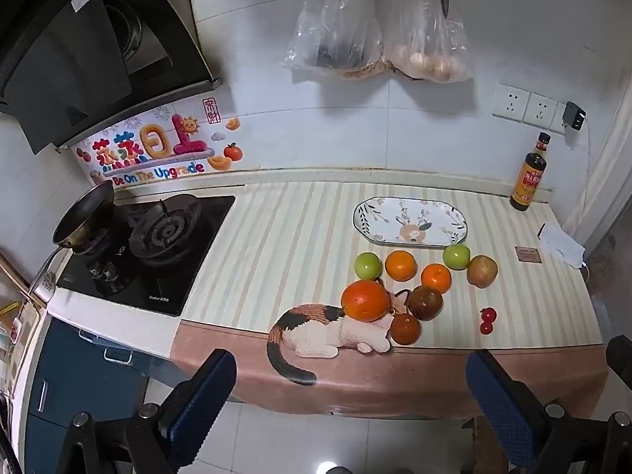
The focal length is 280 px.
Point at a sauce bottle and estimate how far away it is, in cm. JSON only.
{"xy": [529, 177], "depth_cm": 59.5}
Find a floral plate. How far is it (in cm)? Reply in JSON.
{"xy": [387, 220], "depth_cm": 65.6}
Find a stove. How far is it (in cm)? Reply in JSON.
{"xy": [143, 262], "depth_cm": 61.1}
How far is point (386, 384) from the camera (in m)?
0.44
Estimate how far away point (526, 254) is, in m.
0.59
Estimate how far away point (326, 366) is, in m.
0.46
